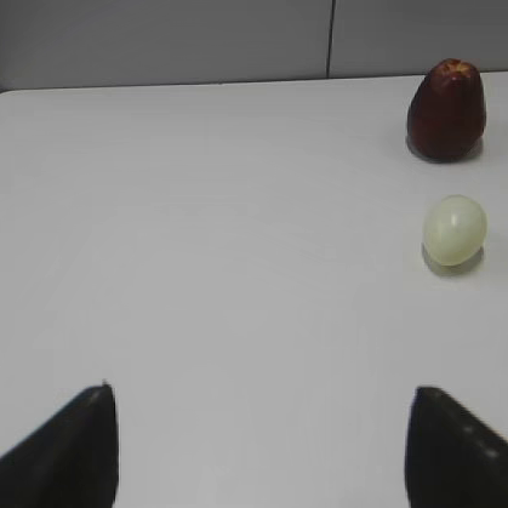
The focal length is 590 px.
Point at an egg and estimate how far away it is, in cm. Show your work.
Pixel: (456, 223)
Edge pixels: (455, 195), (455, 264)
Size in the image = 264 - 195 = 69 px
Real size ≈ 5.1 cm
Depth = focal length · real size / size in the image = 590 · 5.1 / 69 = 43.6 cm
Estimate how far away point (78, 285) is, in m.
0.468
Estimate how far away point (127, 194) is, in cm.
54.1
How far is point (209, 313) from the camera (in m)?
0.441
